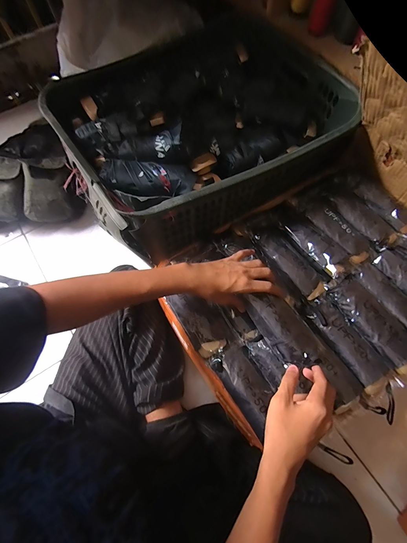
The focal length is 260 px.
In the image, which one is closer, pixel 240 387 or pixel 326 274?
pixel 240 387

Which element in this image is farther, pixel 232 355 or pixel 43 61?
pixel 43 61

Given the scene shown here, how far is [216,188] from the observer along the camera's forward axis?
0.43 m

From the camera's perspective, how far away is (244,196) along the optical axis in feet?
1.69

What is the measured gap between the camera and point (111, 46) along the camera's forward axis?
664 mm

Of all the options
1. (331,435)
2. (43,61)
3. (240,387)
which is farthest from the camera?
(43,61)

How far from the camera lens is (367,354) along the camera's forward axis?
1.425ft

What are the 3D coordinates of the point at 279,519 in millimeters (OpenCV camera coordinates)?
(84, 272, 286)

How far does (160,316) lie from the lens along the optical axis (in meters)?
0.56

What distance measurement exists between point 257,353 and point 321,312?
139 mm

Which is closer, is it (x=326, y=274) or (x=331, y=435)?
(x=326, y=274)

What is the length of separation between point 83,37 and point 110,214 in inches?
21.62

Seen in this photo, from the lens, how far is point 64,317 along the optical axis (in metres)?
0.33

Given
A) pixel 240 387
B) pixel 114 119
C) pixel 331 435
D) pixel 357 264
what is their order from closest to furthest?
pixel 240 387
pixel 114 119
pixel 357 264
pixel 331 435

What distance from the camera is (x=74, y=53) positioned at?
646 mm

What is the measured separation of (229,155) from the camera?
0.48 meters

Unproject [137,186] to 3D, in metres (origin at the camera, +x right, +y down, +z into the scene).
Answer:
(-0.110, -0.142, 0.436)

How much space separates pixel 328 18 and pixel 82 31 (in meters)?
0.56

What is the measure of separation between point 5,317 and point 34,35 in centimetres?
83.9

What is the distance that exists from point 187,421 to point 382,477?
419 millimetres

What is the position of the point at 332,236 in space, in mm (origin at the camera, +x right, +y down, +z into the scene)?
(263, -72, 530)

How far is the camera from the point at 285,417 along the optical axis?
1.037 ft

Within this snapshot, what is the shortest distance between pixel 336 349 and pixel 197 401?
330 millimetres
